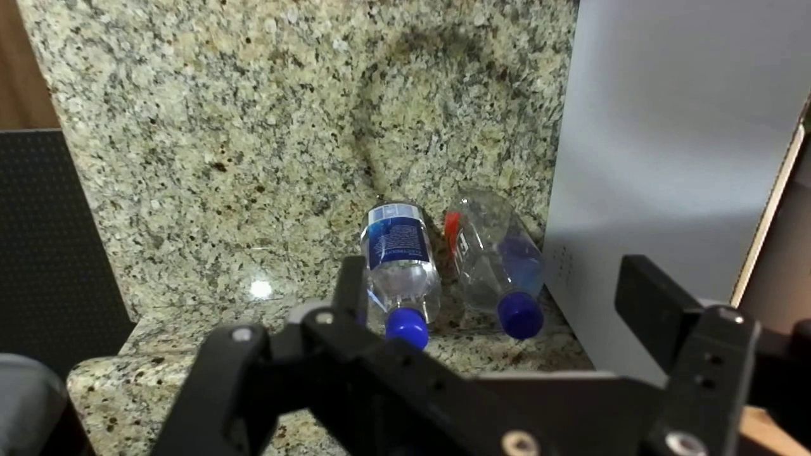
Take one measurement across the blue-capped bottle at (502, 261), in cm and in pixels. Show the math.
Physical size ≈ 6.7 cm
Opposite edges: (459, 274), (539, 251)
Size in the image = √((539 − 459)² + (274 − 251)²) = 83 px
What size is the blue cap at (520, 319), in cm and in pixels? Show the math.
Physical size ≈ 3.3 cm
Opposite edges: (512, 293), (527, 337)
Size in the image = √((527 − 512)² + (337 − 293)²) = 46 px
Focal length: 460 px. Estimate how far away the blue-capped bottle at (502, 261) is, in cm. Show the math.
Distance = focal length × physical size / size in the image = 460 × 6.7 / 83 = 37.1 cm
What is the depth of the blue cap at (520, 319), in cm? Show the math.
Distance = focal length × physical size / size in the image = 460 × 3.3 / 46 = 33.0 cm
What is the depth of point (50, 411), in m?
1.492
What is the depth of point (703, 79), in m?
0.254
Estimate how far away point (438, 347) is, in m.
0.426
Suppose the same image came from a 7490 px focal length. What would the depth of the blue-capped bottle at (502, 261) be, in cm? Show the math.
Distance = focal length × physical size / size in the image = 7490 × 6.7 / 83 = 604.6 cm
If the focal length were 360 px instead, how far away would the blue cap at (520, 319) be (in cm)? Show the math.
Distance = focal length × physical size / size in the image = 360 × 3.3 / 46 = 25.8 cm
